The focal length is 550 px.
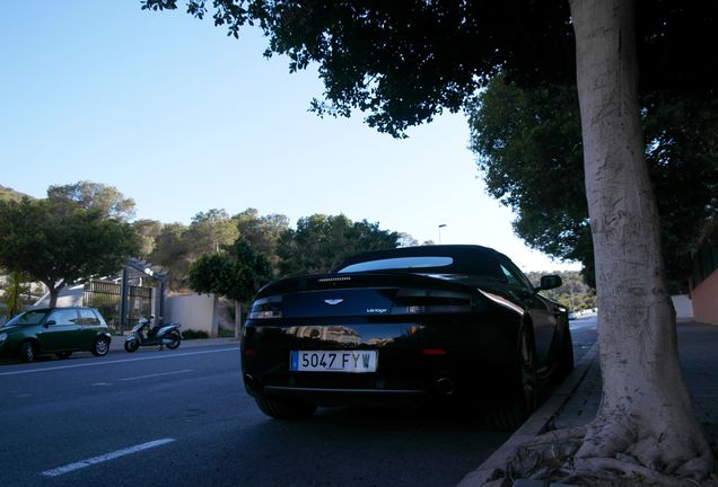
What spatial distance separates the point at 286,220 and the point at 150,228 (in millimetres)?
15753

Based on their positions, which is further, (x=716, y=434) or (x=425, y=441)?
(x=425, y=441)

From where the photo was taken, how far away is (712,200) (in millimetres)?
17312

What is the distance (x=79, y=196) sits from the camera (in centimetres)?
5547

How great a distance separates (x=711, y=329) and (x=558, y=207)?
744 centimetres

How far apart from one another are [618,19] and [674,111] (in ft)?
35.7

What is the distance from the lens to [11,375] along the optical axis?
30.8 ft

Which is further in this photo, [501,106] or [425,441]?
[501,106]

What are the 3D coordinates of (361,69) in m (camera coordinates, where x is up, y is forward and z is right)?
(2.02, 6.41, 0.03)

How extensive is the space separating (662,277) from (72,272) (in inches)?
941

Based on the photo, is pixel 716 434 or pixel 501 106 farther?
pixel 501 106

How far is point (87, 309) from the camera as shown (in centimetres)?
1603

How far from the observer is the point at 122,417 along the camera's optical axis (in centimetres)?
508

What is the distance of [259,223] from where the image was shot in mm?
61250

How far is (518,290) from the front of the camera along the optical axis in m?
4.68

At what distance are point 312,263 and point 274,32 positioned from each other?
32483 millimetres

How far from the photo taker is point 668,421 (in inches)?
98.7

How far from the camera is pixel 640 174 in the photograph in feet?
9.00

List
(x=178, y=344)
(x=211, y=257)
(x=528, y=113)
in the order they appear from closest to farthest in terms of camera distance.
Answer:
1. (x=528, y=113)
2. (x=178, y=344)
3. (x=211, y=257)

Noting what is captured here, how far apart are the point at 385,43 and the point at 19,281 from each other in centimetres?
2164

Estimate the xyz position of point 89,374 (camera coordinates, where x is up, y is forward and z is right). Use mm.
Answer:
(-2196, 9250, -4495)

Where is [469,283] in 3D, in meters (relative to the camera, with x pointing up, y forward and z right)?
(-0.27, 3.80, 0.76)

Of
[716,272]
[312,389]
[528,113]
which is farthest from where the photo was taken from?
[716,272]
